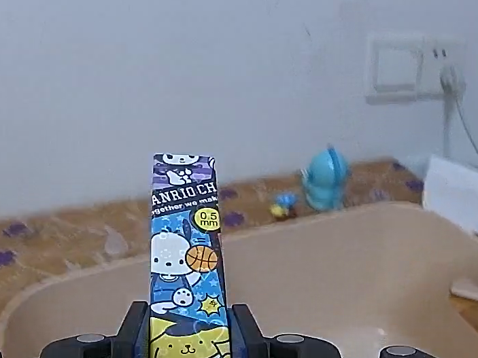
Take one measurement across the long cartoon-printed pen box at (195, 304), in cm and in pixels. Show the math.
True size ≈ 2.1 cm
Opposite edges: (150, 306), (225, 303)
Size in pixels = √((225 − 150)² + (306 − 303)²) = 75 px
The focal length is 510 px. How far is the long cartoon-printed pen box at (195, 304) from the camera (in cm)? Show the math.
Depth = focal length × true size ÷ size in pixels = 510 × 2.1 ÷ 75 = 14.3 cm
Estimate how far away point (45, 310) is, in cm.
28.2
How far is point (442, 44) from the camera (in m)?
0.618
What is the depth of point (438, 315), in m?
0.336
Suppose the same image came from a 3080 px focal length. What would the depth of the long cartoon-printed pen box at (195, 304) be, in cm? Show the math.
Depth = focal length × true size ÷ size in pixels = 3080 × 2.1 ÷ 75 = 86.2 cm
